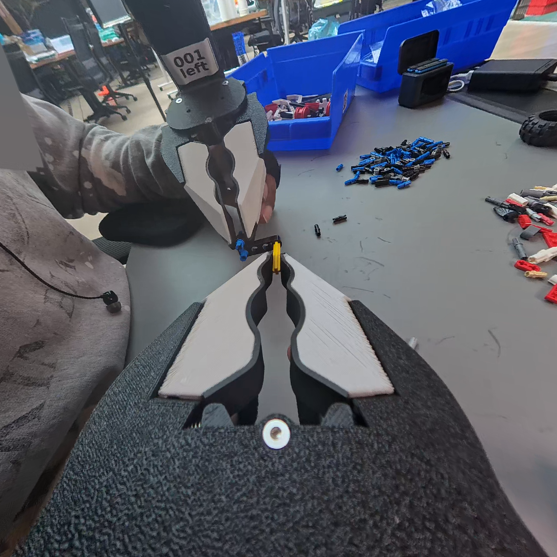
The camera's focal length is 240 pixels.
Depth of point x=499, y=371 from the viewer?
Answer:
Its depth is about 15.9cm.
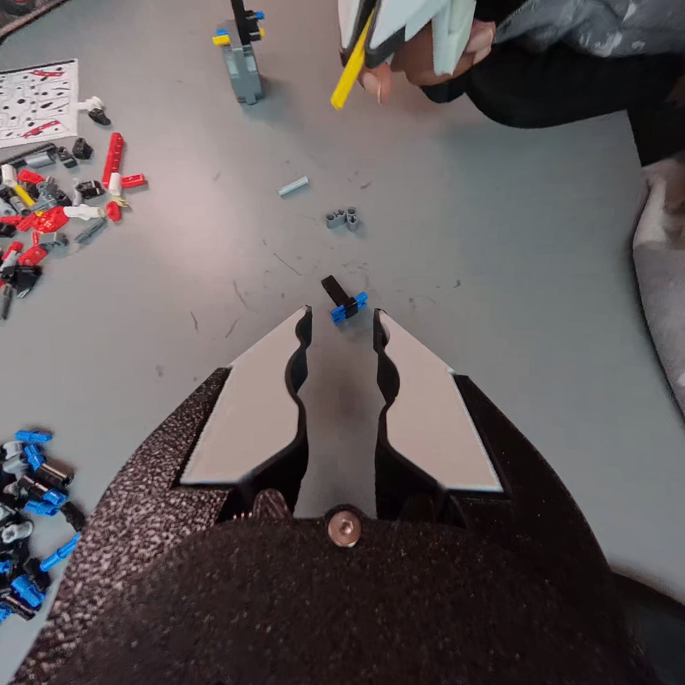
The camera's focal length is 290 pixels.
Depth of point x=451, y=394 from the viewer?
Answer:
Its depth is about 8.6cm.
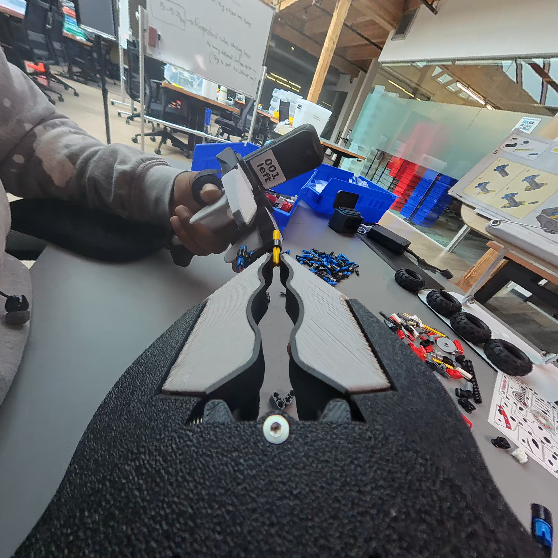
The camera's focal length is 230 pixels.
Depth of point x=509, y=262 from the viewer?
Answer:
Its depth is about 143.3cm.
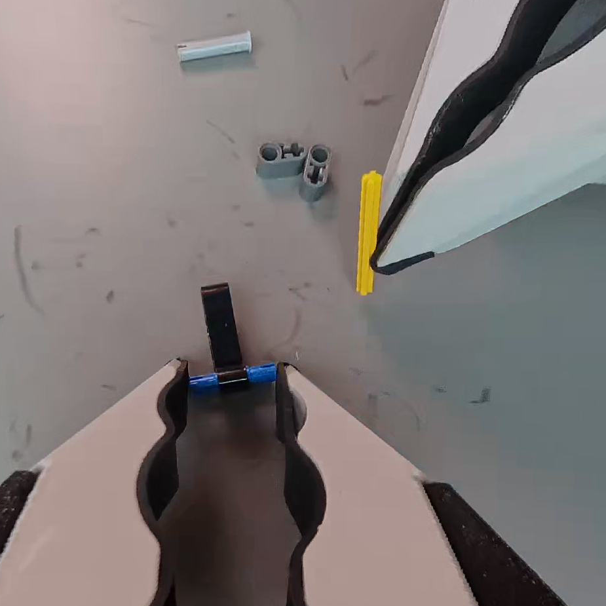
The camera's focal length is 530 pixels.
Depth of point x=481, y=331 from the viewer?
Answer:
Its depth is about 17.3cm.
